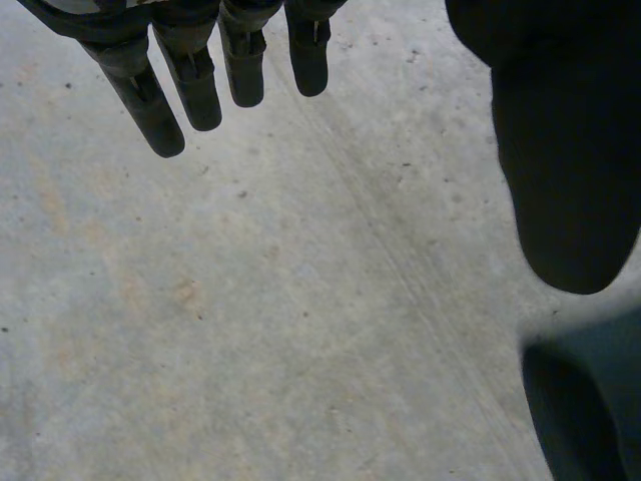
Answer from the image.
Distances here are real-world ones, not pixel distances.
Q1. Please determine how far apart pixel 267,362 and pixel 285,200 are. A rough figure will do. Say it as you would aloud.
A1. one hundred ninety-six millimetres

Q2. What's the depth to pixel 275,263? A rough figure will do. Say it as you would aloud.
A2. four hundred seventy-five millimetres

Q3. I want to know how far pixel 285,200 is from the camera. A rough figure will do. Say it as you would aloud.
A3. four hundred ninety-seven millimetres

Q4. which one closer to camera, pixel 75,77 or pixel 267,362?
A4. pixel 267,362

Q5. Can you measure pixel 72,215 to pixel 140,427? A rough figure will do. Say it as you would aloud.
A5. two hundred sixty-one millimetres

